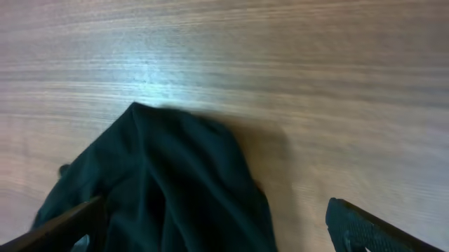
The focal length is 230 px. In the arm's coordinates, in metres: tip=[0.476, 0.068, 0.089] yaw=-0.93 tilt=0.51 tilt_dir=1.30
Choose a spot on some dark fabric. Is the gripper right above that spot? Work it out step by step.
Dark fabric: pixel (163, 164)
Going straight down, the gripper lands at: (261, 164)
Error right in the picture ≈ -0.076 m
Error up in the picture ≈ 0.000 m
Picture right, in the arm's axes = (cos(yaw), sin(yaw)) = (cos(-0.93), sin(-0.93)) = (0.598, -0.802)
Picture up, in the arm's axes = (-sin(yaw), cos(yaw)) = (0.802, 0.598)
Move = error right × picture right + error up × picture up = -0.076 × (0.598, -0.802) + 0.000 × (0.802, 0.598) = (-0.045, 0.061) m
Goal = tip + move = (0.476, 0.068) + (-0.045, 0.061) = (0.431, 0.129) m
Length of the move = √((-0.045)² + 0.061²) = 0.076 m
Lined up (within 0.02 m)? 0.076 ≥ 0.02, so no
